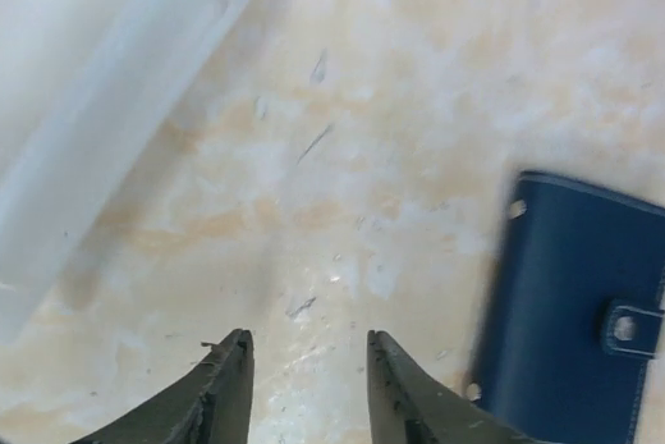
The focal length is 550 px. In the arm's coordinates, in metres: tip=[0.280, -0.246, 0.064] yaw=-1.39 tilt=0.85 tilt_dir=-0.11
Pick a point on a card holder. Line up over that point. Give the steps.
Card holder: pixel (576, 315)
Going straight down, the gripper lands at: (267, 321)
Error right in the picture ≈ 0.118 m
Error up in the picture ≈ 0.000 m
Picture right, in the arm's axes = (cos(yaw), sin(yaw)) = (cos(-1.39), sin(-1.39)) = (0.180, -0.984)
Picture up, in the arm's axes = (-sin(yaw), cos(yaw)) = (0.984, 0.180)
Move = error right × picture right + error up × picture up = 0.118 × (0.180, -0.984) + 0.000 × (0.984, 0.180) = (0.021, -0.116) m
Goal = tip + move = (0.280, -0.246) + (0.021, -0.116) = (0.301, -0.362) m
Distance to move = √(0.021² + (-0.116)²) = 0.118 m
Already lined up (within 0.02 m)? 0.118 ≥ 0.02, so no
